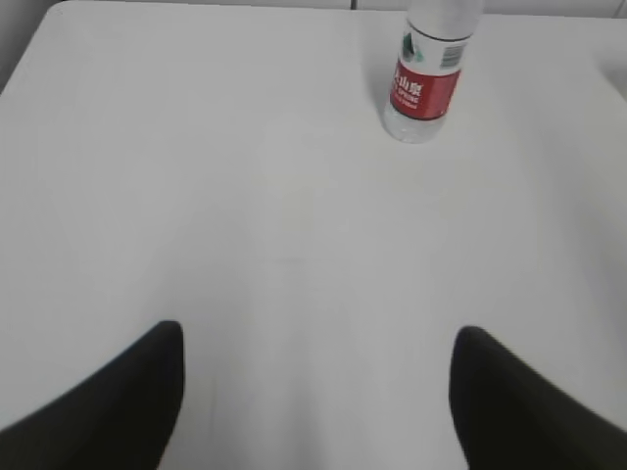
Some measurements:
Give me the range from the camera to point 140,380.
92 millimeters.
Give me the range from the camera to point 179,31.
606 millimeters.
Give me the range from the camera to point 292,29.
624 millimeters.
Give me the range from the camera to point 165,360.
104 millimeters.
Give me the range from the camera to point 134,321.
354 millimeters.
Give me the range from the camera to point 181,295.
370 millimeters.
